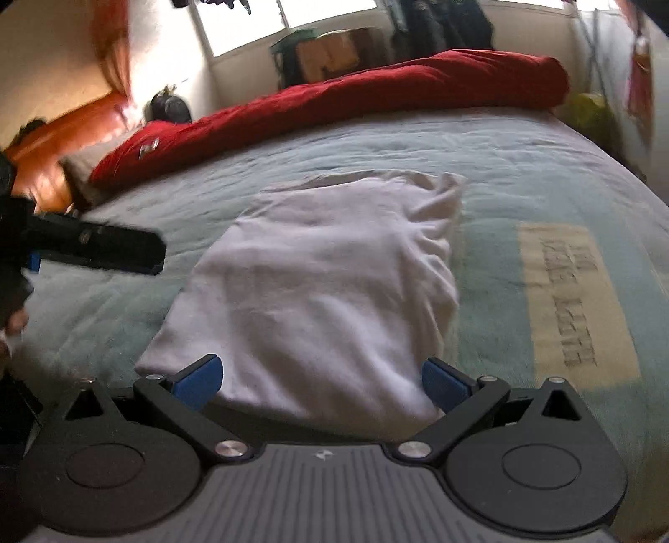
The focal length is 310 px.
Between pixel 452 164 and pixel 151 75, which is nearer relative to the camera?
pixel 452 164

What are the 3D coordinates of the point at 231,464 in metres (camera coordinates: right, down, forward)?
(-0.019, 0.036, 0.054)

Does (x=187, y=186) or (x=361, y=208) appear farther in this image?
(x=187, y=186)

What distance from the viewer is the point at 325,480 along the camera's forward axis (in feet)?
0.160

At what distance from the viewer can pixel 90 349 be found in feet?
0.873

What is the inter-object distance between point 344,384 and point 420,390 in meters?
0.038

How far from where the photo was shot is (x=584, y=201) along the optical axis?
236 mm

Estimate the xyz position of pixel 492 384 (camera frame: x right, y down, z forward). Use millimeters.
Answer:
(53, 30, 84)

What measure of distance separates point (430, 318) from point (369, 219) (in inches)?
4.17

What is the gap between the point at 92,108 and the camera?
46.63 inches

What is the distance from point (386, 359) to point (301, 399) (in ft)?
0.163

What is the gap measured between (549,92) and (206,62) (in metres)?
2.762

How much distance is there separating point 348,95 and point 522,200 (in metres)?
0.598

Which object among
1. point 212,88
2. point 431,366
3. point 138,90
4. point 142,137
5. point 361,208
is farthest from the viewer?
point 212,88

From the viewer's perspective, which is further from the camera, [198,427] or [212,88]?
[212,88]

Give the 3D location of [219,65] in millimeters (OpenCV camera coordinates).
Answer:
(-924, -1986, 2155)

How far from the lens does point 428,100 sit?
63.4 centimetres

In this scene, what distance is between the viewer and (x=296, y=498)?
0.044m

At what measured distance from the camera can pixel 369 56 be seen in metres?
1.495

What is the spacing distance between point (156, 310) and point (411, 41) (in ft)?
5.407

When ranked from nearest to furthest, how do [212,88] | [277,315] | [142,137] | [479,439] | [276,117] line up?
[479,439], [277,315], [276,117], [142,137], [212,88]

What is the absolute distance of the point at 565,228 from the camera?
0.703 feet

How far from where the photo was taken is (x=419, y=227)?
0.217 meters
